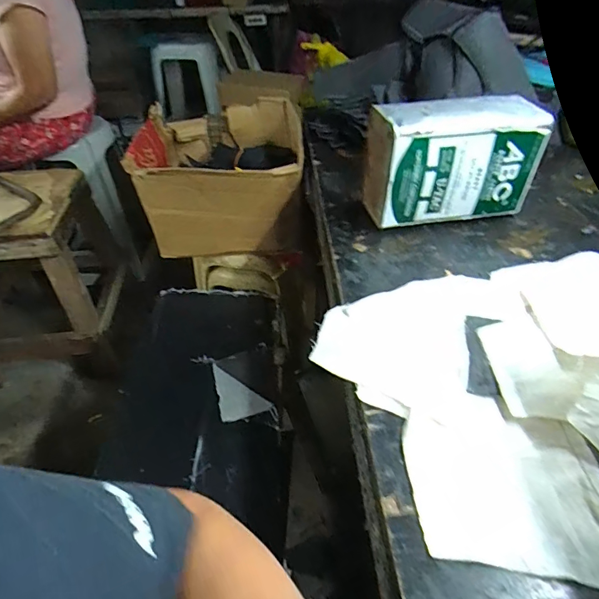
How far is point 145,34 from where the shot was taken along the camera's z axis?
2.242m

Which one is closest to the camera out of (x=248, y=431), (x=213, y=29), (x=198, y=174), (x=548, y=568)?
(x=548, y=568)

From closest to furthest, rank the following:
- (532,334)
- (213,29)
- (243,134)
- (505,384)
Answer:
(505,384) → (532,334) → (243,134) → (213,29)

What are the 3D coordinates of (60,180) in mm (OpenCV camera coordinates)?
(-735, -365, 1325)

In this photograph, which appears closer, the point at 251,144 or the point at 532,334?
the point at 532,334

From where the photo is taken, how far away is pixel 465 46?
704mm

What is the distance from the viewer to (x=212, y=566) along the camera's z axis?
0.235 metres

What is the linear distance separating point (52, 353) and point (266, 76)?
1.144 metres

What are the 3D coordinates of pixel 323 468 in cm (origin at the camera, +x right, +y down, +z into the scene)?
(6.4, 44.5, 113.6)

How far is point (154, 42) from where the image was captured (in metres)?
2.261

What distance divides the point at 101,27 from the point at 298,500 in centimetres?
250.0

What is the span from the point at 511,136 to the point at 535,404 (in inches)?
14.41

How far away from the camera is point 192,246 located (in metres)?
1.024

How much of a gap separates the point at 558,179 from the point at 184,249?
79.1 cm

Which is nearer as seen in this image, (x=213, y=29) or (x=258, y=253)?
(x=258, y=253)

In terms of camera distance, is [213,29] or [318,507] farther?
[213,29]

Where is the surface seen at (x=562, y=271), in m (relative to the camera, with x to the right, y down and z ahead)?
(0.333, -0.035, 0.544)

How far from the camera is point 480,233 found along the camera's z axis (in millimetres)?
657

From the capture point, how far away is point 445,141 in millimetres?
567

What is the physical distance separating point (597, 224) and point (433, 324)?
38.0 cm

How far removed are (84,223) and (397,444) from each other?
4.514 ft

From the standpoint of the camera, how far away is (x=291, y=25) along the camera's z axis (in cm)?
225.6

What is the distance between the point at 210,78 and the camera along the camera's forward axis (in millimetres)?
2176
